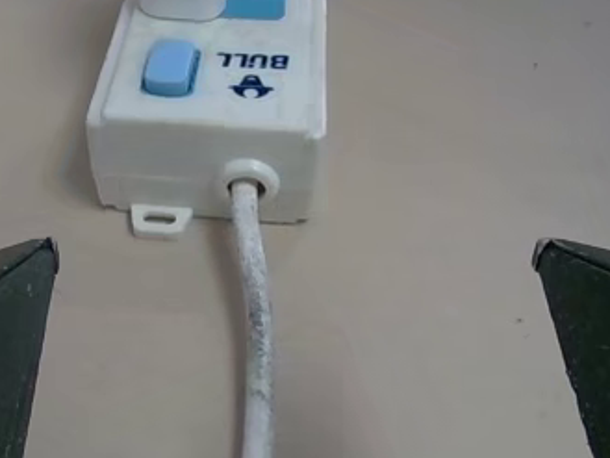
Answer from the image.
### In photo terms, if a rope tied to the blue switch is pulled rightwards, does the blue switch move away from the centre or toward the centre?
toward the centre

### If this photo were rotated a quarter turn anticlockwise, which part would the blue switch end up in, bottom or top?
bottom

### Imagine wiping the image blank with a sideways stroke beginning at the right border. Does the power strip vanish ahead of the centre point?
no

